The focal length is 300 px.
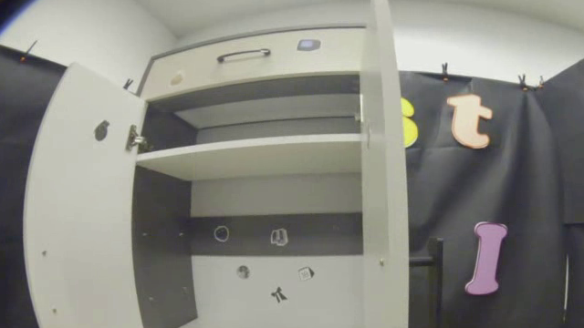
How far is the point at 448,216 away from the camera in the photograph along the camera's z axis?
3.034 feet

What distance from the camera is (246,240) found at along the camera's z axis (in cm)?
75.6

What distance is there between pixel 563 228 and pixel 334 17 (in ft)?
5.380

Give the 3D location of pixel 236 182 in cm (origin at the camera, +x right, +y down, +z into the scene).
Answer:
(-15.4, 5.3, 81.1)

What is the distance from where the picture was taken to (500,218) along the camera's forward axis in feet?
2.833

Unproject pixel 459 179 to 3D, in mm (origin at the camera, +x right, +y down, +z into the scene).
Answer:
(610, 42, 957)

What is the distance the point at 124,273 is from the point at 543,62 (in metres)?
1.930

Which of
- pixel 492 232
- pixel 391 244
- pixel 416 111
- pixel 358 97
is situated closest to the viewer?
pixel 391 244

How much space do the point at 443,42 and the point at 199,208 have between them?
1.363m

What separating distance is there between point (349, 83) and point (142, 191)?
0.499 meters

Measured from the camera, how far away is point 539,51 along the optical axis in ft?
3.572

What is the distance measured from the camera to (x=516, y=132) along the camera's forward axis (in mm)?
938

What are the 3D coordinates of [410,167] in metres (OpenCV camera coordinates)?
(0.431, 0.001, 1.024)

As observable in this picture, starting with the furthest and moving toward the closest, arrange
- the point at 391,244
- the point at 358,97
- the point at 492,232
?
the point at 492,232 → the point at 358,97 → the point at 391,244

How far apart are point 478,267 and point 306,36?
0.999m

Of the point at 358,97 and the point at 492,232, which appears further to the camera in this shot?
the point at 492,232

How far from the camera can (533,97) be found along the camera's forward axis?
0.965m

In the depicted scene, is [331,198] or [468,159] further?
[468,159]

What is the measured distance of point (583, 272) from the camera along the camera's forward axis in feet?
1.954

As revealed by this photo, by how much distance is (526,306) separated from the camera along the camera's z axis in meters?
0.711

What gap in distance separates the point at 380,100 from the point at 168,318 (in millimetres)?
695

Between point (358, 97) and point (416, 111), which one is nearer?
point (358, 97)

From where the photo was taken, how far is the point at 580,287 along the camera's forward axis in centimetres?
58.7
